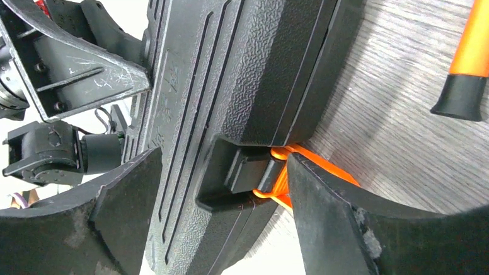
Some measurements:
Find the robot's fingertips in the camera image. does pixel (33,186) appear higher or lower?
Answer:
lower
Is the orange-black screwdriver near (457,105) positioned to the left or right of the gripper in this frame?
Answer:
right
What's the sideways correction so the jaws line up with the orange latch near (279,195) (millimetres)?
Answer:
33 mm to the right
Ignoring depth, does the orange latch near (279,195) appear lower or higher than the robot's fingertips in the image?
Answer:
lower
